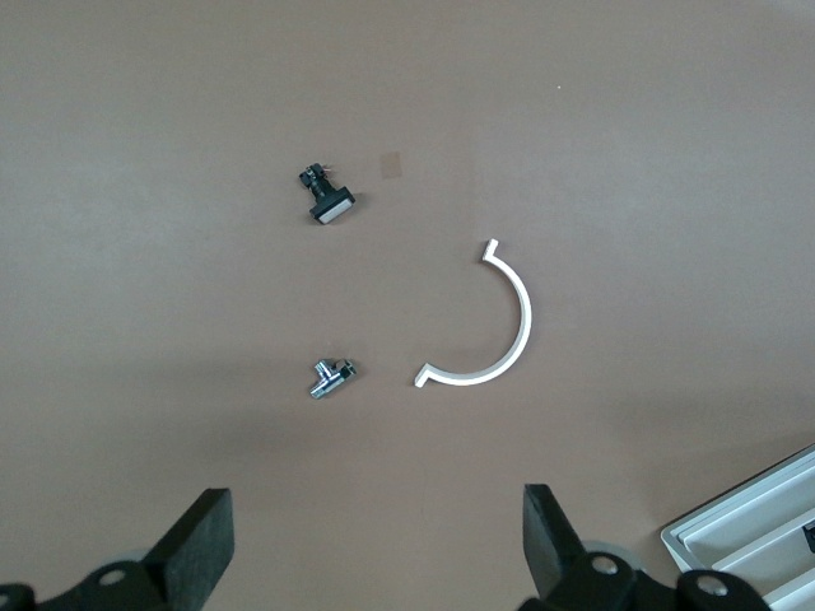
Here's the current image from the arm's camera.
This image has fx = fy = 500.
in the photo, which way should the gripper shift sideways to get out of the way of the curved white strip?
Left.
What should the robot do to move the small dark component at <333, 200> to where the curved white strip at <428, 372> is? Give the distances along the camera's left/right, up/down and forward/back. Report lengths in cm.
Right 10.9 centimetres; down 19.8 centimetres; forward 2.5 centimetres.
